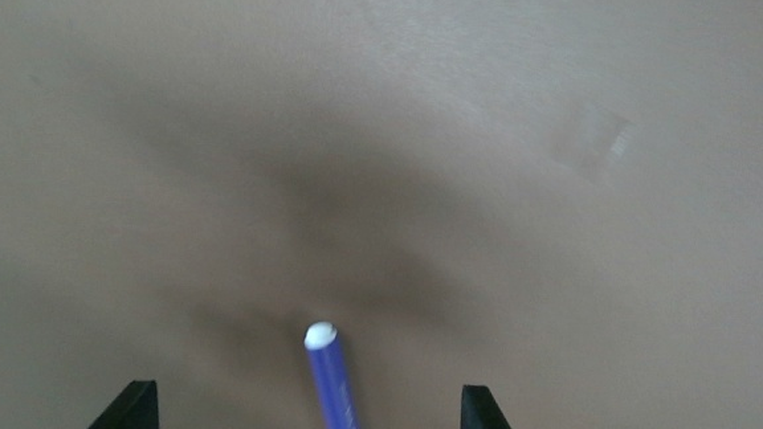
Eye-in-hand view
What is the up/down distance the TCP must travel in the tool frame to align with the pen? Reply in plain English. Roughly 0.054m down.
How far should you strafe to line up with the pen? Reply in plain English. Maybe 0.009m to the right.
